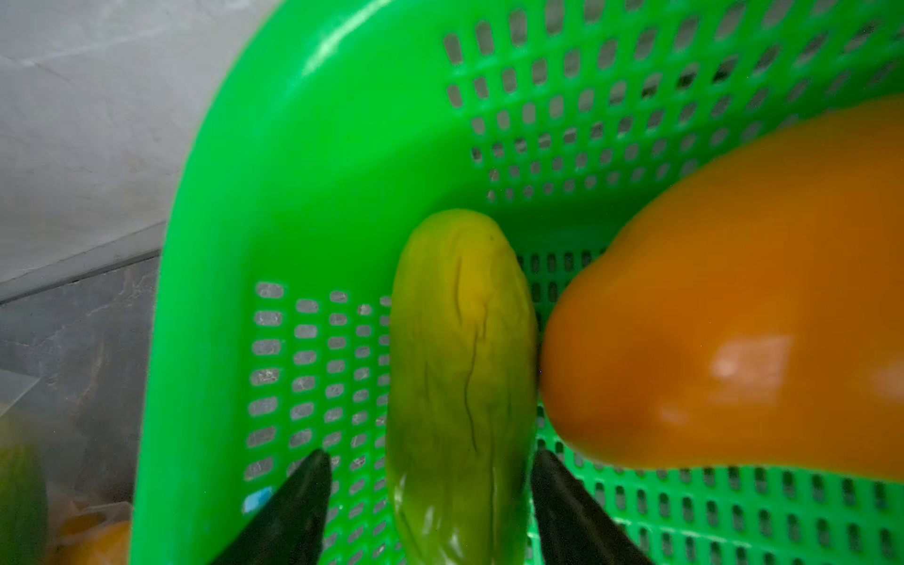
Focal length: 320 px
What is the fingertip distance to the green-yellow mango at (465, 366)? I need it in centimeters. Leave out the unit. 3.3
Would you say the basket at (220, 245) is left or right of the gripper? left
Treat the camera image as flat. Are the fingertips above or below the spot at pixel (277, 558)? above
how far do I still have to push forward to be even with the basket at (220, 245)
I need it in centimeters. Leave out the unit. 1.0
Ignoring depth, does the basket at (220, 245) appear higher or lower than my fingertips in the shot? higher
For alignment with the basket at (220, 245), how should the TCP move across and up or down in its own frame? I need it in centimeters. 5.3 left; 6.1 up
